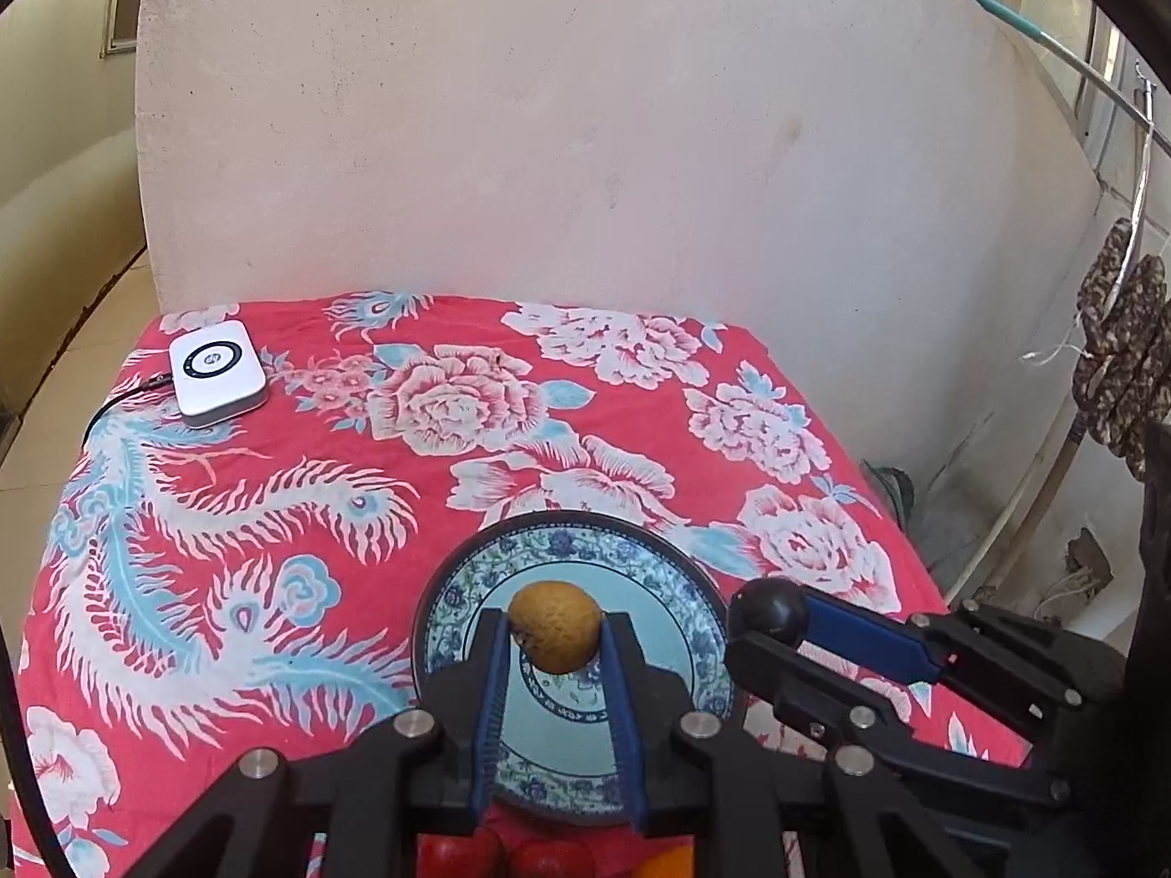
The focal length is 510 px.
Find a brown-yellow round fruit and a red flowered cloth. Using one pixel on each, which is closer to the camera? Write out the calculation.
Brown-yellow round fruit: at (554, 625), depth ≈ 11.7 cm
Red flowered cloth: at (235, 526), depth ≈ 22.0 cm
Compare the depths: 11.7 < 22.0
Closer to the camera: brown-yellow round fruit
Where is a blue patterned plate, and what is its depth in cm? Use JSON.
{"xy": [452, 592], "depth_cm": 21.7}
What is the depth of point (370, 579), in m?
0.223
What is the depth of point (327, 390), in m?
0.299
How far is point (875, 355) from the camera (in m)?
0.570
